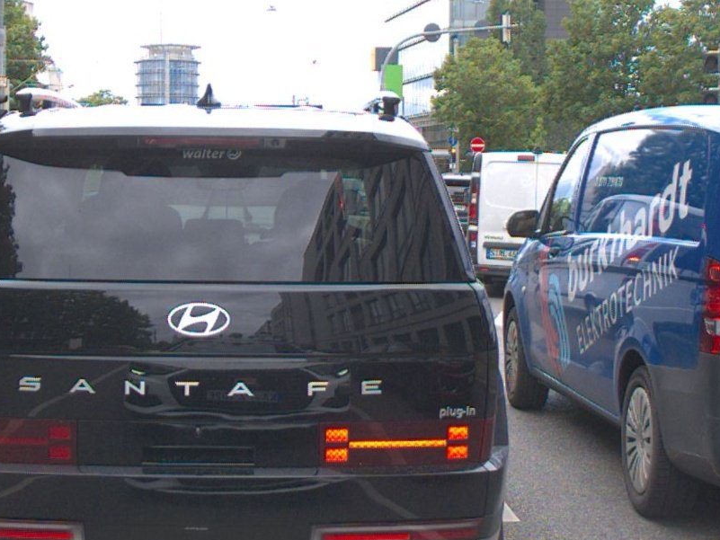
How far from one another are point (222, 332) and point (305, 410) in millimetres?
284

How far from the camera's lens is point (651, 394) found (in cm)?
699

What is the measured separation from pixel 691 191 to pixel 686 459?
1.13m

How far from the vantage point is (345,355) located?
387 centimetres

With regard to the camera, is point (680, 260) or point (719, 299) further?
point (680, 260)

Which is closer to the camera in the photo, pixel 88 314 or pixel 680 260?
pixel 88 314

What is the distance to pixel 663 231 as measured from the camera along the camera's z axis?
6.92 metres

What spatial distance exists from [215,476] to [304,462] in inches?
10.1

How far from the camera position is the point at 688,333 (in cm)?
642

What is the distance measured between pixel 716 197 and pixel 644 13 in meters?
63.5

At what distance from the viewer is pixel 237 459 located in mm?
3825

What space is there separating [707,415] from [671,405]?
52cm

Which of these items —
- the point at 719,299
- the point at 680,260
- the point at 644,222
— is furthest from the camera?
the point at 644,222

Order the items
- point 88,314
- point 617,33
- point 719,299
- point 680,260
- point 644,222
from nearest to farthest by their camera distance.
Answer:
point 88,314 < point 719,299 < point 680,260 < point 644,222 < point 617,33

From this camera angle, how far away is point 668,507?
6597 mm

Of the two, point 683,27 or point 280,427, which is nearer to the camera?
point 280,427

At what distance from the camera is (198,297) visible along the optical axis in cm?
379

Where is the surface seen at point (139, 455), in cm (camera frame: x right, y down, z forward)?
(-57, 46, 375)

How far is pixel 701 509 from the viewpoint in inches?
260

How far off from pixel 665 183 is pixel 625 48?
192 ft

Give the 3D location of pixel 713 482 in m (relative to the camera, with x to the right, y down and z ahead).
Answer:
(1.51, 0.86, 6.41)

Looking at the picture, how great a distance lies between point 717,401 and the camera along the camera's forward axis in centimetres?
604

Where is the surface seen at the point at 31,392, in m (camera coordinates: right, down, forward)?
(-0.86, 0.30, 3.76)
